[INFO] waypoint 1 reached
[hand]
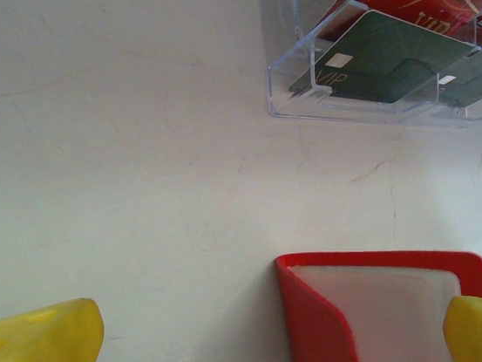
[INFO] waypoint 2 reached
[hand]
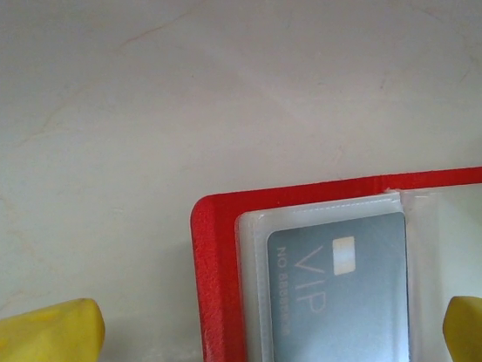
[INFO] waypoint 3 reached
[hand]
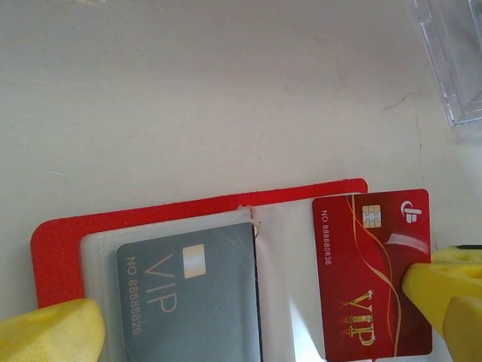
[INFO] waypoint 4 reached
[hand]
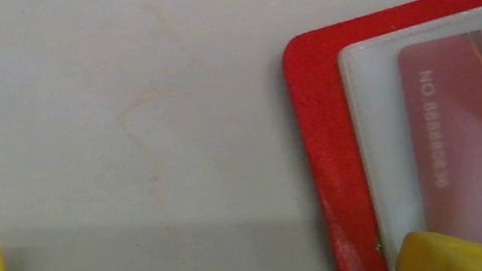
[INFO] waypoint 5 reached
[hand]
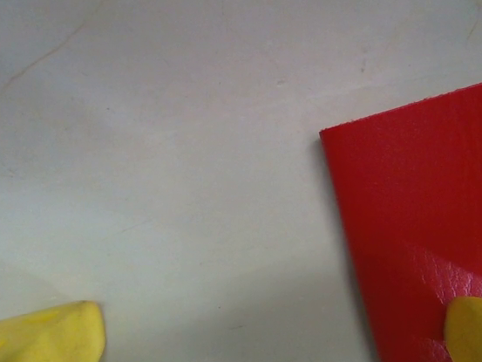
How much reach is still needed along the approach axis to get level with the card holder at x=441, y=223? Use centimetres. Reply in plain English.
The approach depth from the fingertips to the card holder at x=441, y=223 is about 1.2 cm.

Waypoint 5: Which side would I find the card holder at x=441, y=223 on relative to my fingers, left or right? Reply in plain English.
Measured against the claw, the card holder at x=441, y=223 lies right.

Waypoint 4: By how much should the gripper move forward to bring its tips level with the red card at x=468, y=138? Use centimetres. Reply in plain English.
The fingertips would come level with the red card at x=468, y=138 after a forward move of 1.4 cm.

